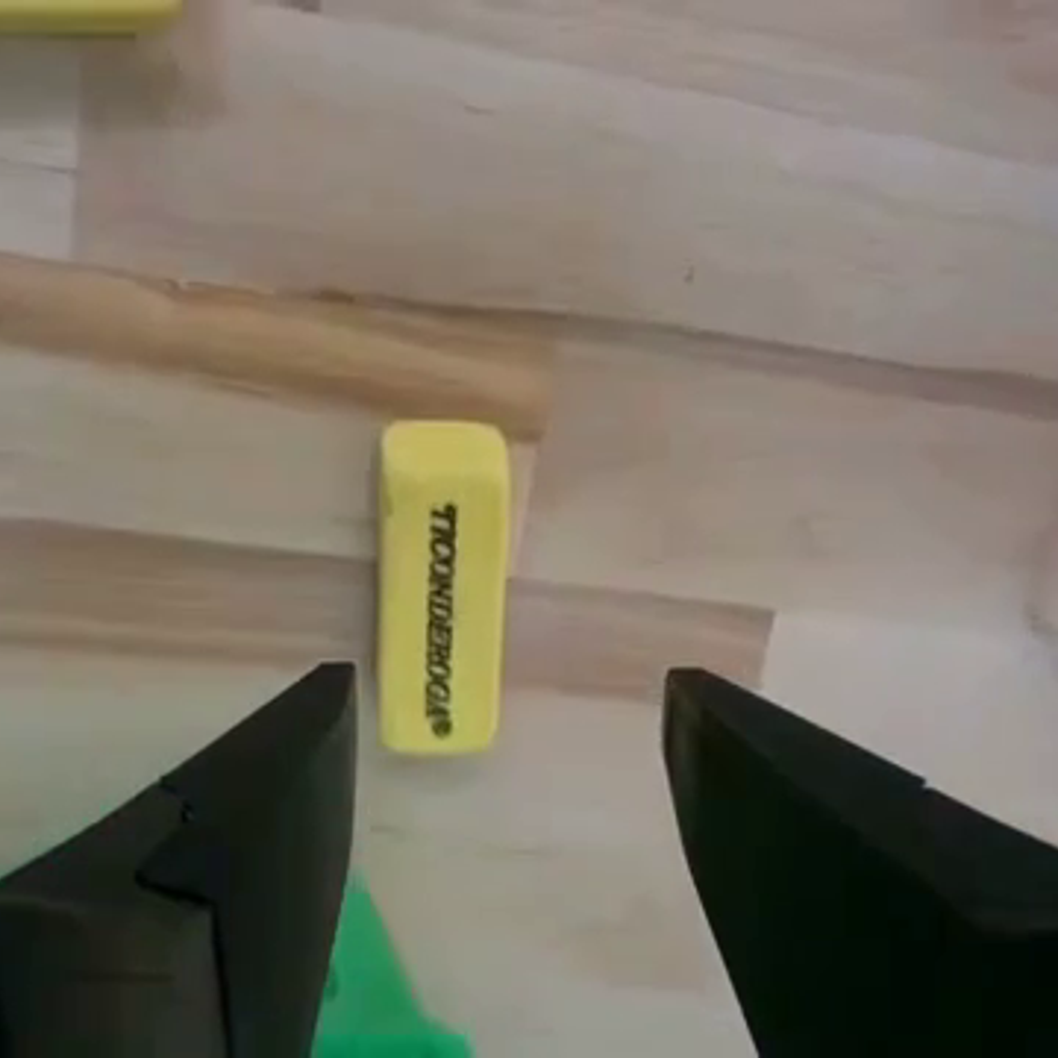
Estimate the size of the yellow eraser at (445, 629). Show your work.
Real size ≈ 6.1 cm
Edges: (445, 421), (445, 753)
Apparent size = 753 - 421 = 332 px
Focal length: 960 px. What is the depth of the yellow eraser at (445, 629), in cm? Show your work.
Depth = focal length * real size / apparent size = 960 * 6.1 / 332 = 17.6 cm
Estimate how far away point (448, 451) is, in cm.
16.4
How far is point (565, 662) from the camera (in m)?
0.19
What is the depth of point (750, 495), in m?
0.18
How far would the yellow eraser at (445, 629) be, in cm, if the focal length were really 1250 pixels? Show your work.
Depth = focal length * real size / apparent size = 1250 * 6.1 / 332 = 23.0 cm
